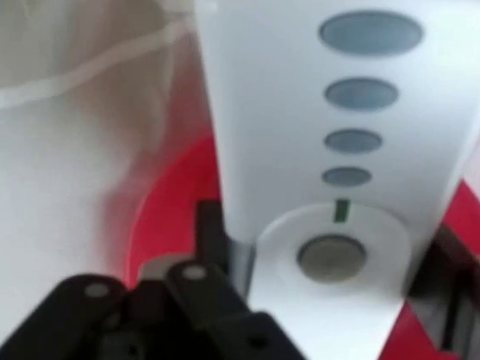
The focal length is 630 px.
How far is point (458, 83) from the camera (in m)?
0.109
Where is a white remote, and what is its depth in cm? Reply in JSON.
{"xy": [364, 15], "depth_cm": 10.1}
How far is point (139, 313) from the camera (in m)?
0.119
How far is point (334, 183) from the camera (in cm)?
12.6
